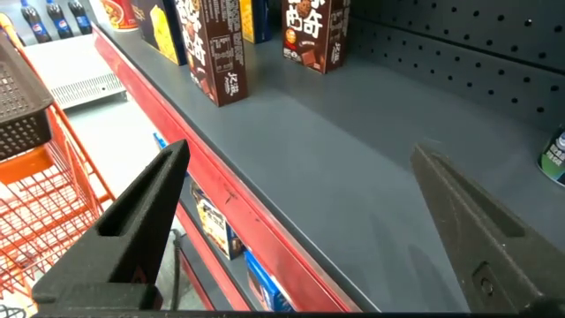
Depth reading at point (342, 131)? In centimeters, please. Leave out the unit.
34

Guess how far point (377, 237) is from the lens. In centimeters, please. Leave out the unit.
24

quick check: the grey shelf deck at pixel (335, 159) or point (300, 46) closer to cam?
grey shelf deck at pixel (335, 159)

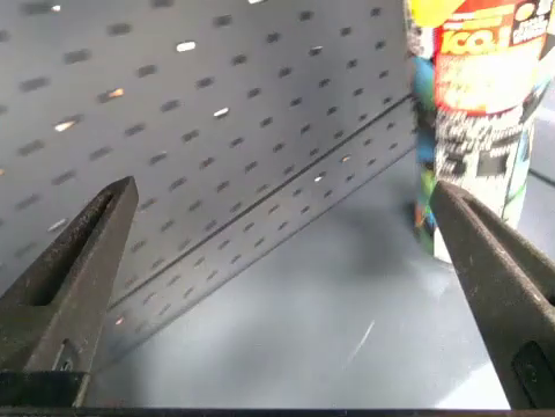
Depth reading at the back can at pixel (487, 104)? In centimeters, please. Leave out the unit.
17

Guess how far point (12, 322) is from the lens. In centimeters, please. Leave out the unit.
7

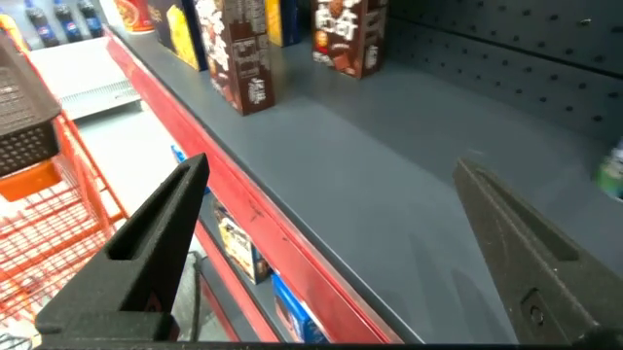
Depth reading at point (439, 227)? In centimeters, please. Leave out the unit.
26

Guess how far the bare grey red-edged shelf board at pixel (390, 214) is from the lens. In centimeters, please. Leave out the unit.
28

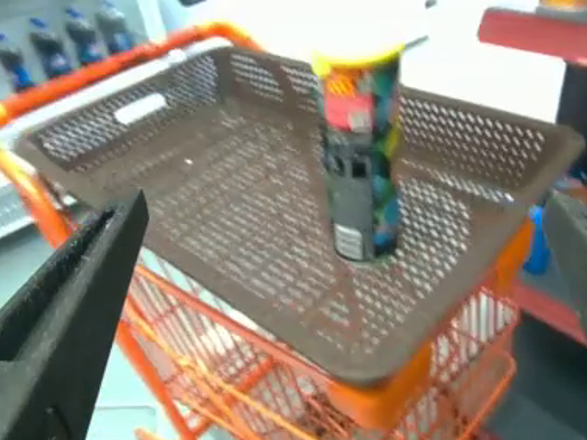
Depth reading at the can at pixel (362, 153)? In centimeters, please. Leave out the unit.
39

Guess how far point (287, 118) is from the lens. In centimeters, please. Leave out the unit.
67

